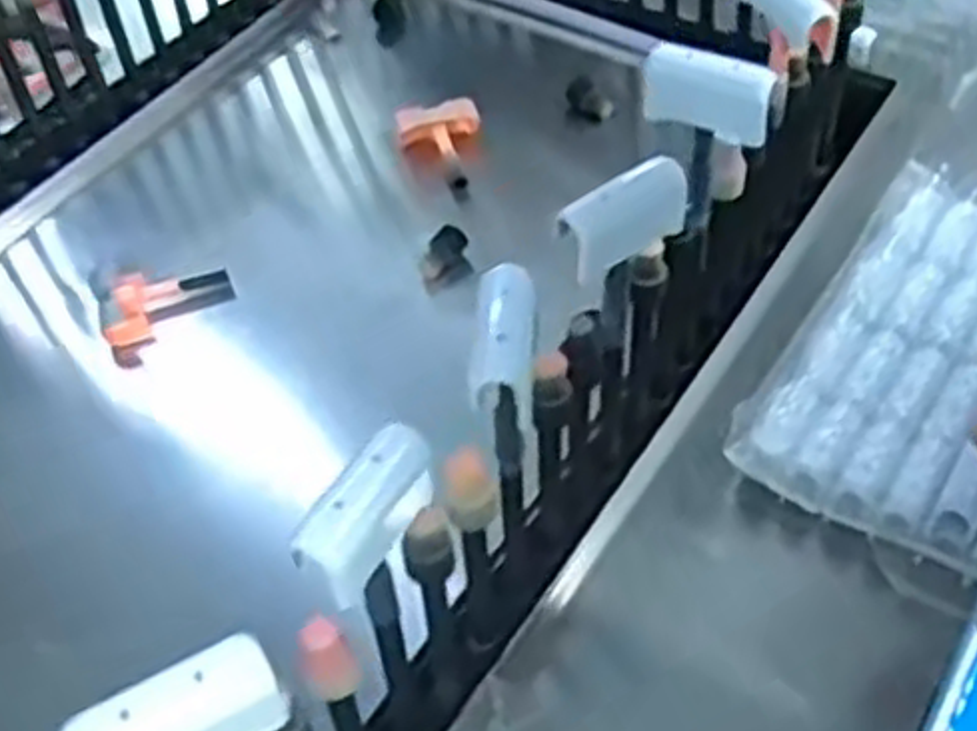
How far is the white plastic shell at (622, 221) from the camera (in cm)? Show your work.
Edge pixels: (577, 253), (688, 185)
Physical size ≈ 7.0 cm
Size in pixels = √((688 - 577)² + (253 - 185)²) = 130 px
Focal length ≈ 1200 px
Distance = focal length · physical size / size in pixels = 1200 · 7.0 / 130 = 64.6 cm
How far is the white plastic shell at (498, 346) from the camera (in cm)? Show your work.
Edge pixels: (494, 266), (481, 406)
Physical size ≈ 6.7 cm
Size in pixels = √((494 - 481)² + (406 - 266)²) = 141 px
Distance = focal length · physical size / size in pixels = 1200 · 6.7 / 141 = 57.0 cm
